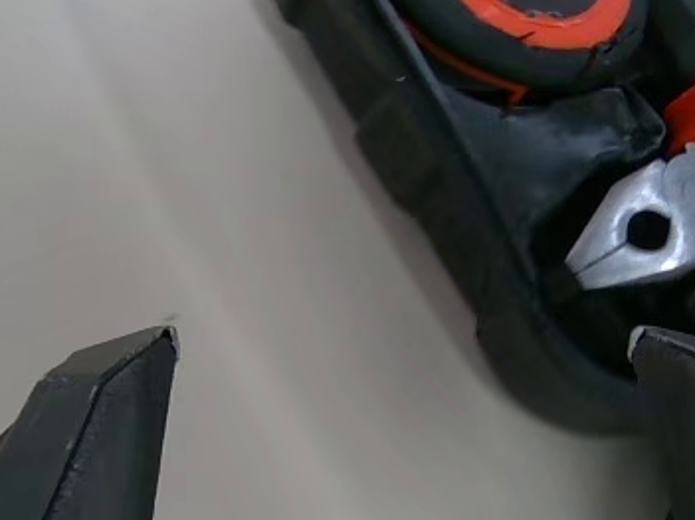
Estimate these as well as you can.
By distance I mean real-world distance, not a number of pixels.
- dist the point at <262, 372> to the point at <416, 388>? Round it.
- 0.03 m
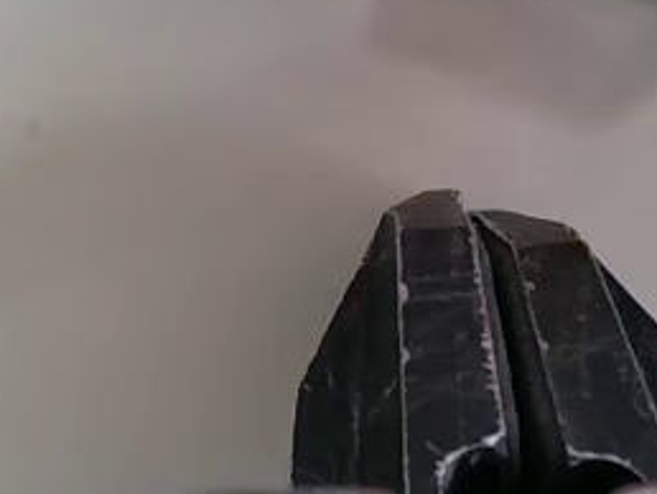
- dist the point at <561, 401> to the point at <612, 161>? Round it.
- 0.05 m
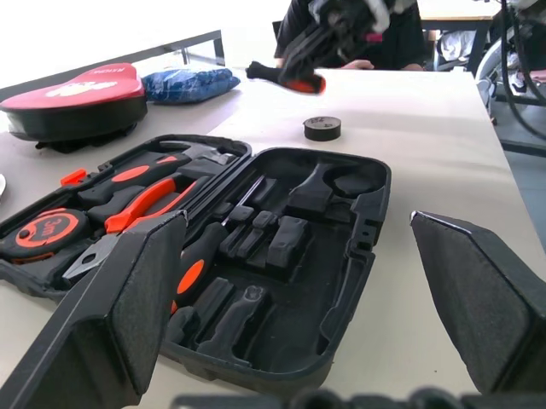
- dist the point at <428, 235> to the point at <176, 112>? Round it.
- 0.58 m
